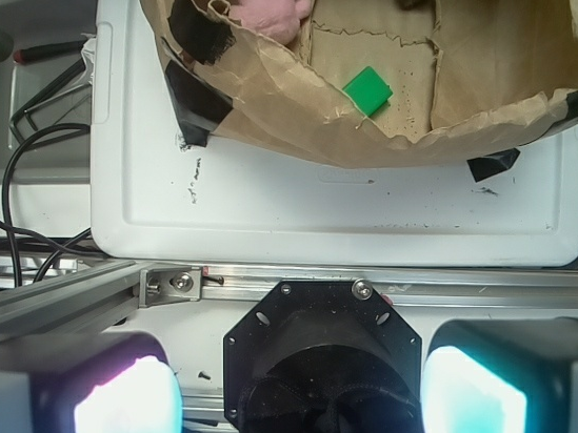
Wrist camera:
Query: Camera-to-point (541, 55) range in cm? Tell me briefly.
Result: About 25.1 cm from the camera.
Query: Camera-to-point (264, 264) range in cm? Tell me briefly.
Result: About 28.5 cm from the camera.
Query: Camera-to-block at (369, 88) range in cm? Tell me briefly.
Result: About 27.4 cm from the camera.
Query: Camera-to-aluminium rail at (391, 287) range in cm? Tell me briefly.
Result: About 28.4 cm from the camera.
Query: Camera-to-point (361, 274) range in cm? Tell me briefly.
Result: About 28.4 cm from the camera.
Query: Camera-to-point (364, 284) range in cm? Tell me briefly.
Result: About 27.9 cm from the camera.
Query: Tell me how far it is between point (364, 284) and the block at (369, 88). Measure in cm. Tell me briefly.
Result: Around 15.5 cm, point to point.
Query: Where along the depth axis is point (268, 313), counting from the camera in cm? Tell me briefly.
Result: 27.6 cm, roughly.
